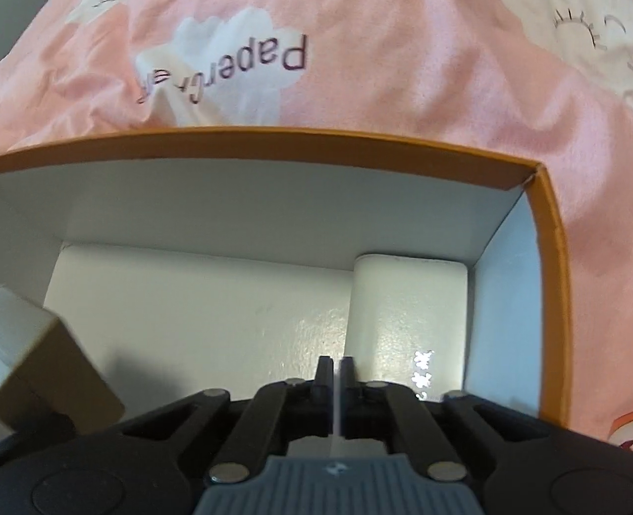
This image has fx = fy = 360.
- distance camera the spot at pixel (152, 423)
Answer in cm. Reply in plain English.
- Looks like 7.2cm.
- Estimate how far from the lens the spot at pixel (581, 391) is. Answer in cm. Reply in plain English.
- That's 13.8cm.
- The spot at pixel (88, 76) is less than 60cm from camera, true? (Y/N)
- Y
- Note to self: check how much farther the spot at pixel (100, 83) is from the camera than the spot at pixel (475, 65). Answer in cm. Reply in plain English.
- My estimate is 8.3cm.
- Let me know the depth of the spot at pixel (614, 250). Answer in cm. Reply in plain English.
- The camera is 13.8cm from the spot at pixel (614, 250).
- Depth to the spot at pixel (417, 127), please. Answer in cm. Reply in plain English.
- About 17.1cm from the camera.
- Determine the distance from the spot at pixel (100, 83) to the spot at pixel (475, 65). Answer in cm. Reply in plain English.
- It's about 27.7cm.
